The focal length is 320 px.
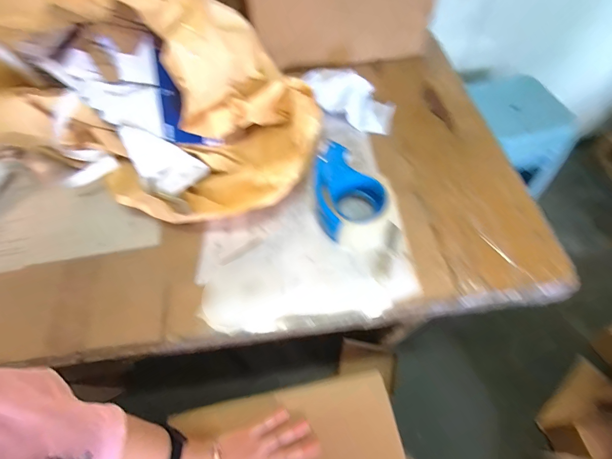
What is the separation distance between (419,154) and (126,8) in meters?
0.503

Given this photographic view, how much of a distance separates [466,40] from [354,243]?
97.1 centimetres

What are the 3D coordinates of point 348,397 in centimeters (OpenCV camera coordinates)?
(6.2, 24.4, 46.0)

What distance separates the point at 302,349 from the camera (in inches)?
42.03

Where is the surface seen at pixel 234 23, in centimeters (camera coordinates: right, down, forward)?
(-12.3, -35.2, 54.2)

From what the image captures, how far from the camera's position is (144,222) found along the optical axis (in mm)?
504

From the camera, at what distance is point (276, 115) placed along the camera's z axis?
0.555 meters

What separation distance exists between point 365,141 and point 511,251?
0.947ft

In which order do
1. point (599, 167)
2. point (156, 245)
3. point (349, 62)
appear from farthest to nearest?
point (599, 167)
point (349, 62)
point (156, 245)

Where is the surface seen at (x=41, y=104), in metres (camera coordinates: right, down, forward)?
(-0.383, -0.181, 0.458)

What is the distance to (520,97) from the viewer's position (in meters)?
0.940

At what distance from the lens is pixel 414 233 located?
48.2 cm

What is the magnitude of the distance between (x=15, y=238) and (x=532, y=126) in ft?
3.971

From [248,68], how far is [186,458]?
586mm

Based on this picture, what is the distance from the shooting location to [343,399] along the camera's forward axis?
1.506ft

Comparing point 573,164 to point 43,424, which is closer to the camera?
point 43,424

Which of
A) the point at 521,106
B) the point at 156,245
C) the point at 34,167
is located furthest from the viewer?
the point at 521,106

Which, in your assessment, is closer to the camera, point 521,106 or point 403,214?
point 403,214

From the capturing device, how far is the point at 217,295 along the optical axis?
1.485 feet

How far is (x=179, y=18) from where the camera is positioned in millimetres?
448

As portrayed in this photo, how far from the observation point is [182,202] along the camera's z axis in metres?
0.483

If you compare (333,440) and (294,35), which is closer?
(333,440)

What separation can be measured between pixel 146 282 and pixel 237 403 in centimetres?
21.9
